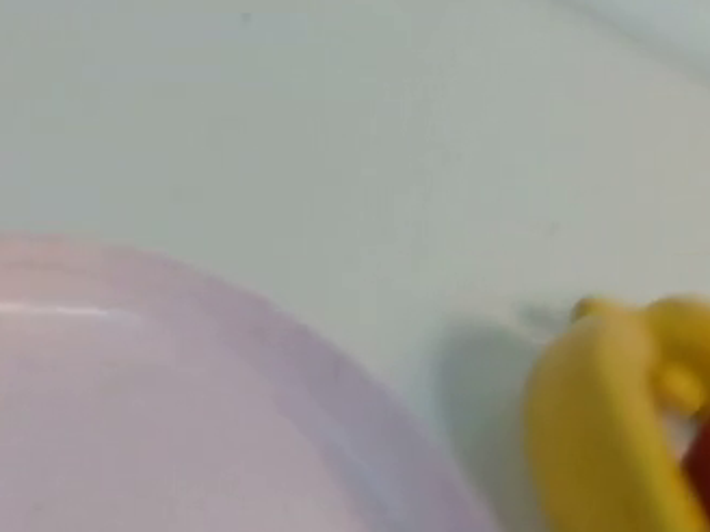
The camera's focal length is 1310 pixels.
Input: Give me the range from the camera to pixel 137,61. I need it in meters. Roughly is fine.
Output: 0.46
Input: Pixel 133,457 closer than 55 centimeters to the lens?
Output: yes
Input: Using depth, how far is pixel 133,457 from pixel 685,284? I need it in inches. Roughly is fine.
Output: 13
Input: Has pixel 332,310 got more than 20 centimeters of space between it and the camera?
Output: yes
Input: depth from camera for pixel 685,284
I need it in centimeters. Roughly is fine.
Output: 56
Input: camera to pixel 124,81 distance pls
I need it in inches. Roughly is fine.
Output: 17
